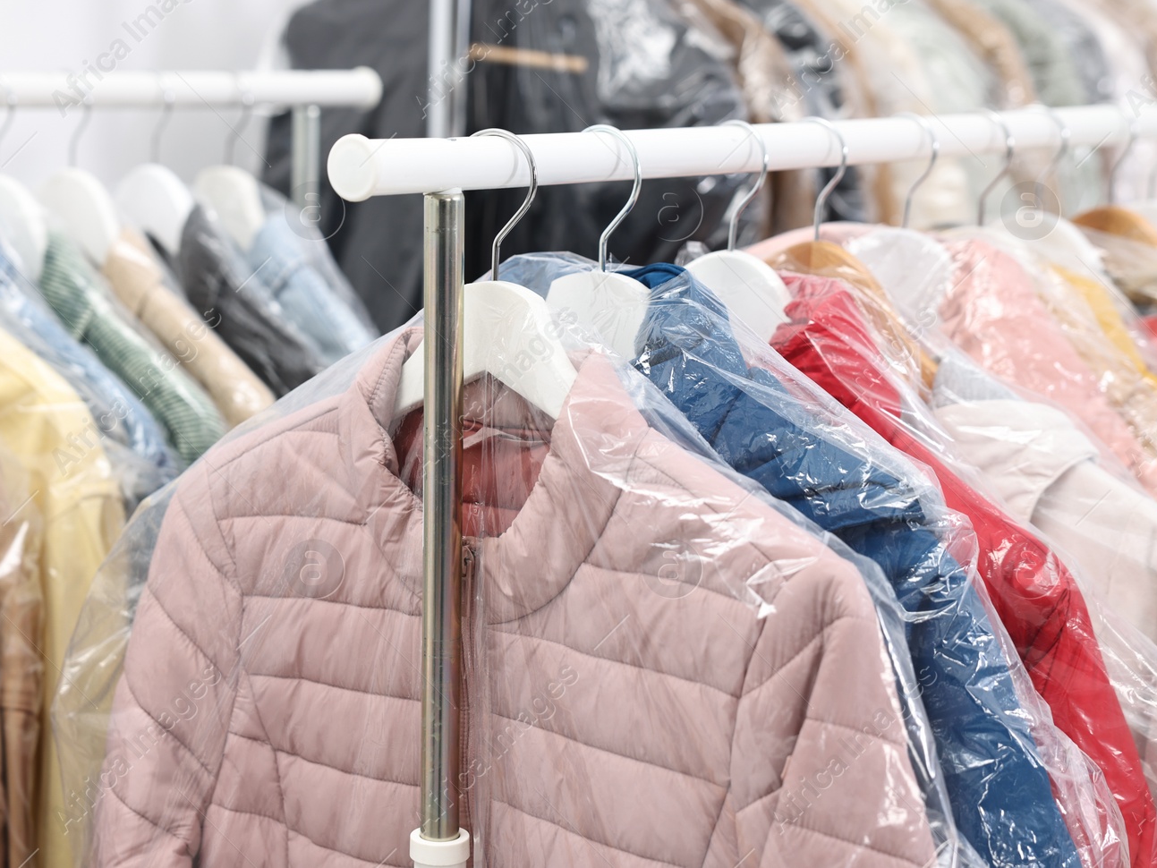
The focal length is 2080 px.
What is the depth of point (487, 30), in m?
2.24
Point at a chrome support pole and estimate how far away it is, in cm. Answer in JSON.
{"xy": [443, 506], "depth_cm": 126.4}
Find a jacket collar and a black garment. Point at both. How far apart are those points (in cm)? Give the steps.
Jacket collar: pixel (548, 505), depth ≈ 125.5 cm
Black garment: pixel (522, 104), depth ≈ 221.7 cm
Offset across the image ≈ 37.5 cm
Depth offset = 221.7 − 125.5 = 96.2 cm
Total distance = √(offset across the image² + depth offset²) = √(37.5² + 96.2²) = 103.3 cm
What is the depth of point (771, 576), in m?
1.19
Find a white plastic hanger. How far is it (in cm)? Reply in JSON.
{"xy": [505, 330], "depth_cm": 129.1}
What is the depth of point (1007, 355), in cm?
154.0
